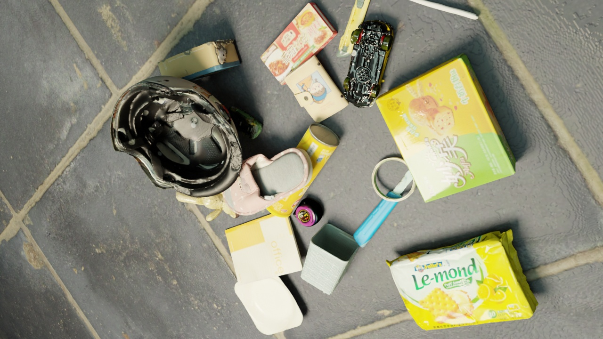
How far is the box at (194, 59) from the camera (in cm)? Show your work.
Endpoints: (160, 73), (236, 49)
True size: about 17.1 cm
Size in the image = sqrt((236 - 160)^2 + (73 - 49)^2) = 80 px
Focal length: about 430 px
Depth = focal length * true size / size in the image = 430 * 17.1 / 80 = 91.9 cm
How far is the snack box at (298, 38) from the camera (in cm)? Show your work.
Endpoints: (269, 70), (324, 15)
True size: about 15.2 cm
Size in the image = sqrt((324 - 269)^2 + (70 - 15)^2) = 78 px
Depth = focal length * true size / size in the image = 430 * 15.2 / 78 = 83.8 cm
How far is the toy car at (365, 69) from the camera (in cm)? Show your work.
Endpoints: (376, 20), (356, 107)
True size: about 16.1 cm
Size in the image = sqrt((376 - 356)^2 + (107 - 20)^2) = 89 px
Depth = focal length * true size / size in the image = 430 * 16.1 / 89 = 77.8 cm
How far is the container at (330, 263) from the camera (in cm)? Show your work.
Endpoints: (342, 230), (310, 284)
True size: about 13.6 cm
Size in the image = sqrt((342 - 310)^2 + (284 - 230)^2) = 63 px
Depth = focal length * true size / size in the image = 430 * 13.6 / 63 = 92.8 cm
